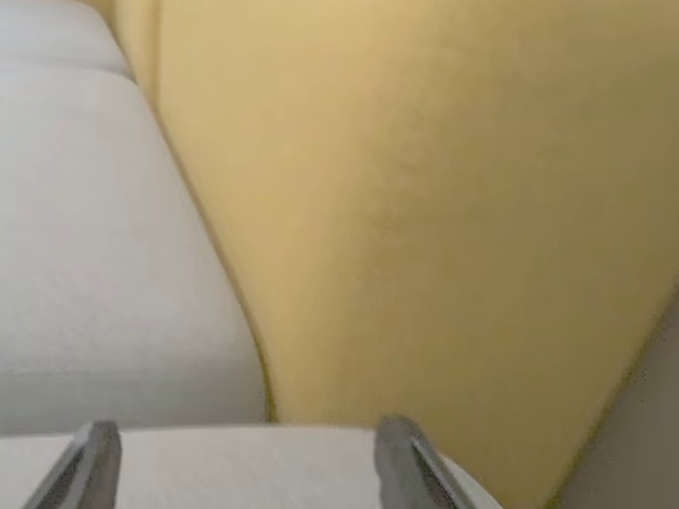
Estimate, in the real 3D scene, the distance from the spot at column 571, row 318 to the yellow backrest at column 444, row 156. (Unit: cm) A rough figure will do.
Straight line: 18 centimetres.
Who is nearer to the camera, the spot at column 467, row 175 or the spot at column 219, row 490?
Should be the spot at column 219, row 490.
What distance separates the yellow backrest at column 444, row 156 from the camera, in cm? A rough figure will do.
Close to 44 centimetres.
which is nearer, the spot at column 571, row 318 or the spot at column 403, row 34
the spot at column 403, row 34
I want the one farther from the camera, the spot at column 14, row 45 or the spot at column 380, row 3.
The spot at column 14, row 45 is the farther one.
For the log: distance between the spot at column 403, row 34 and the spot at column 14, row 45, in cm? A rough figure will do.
I get 134 centimetres.
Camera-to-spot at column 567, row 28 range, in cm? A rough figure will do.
The depth is 43 centimetres.
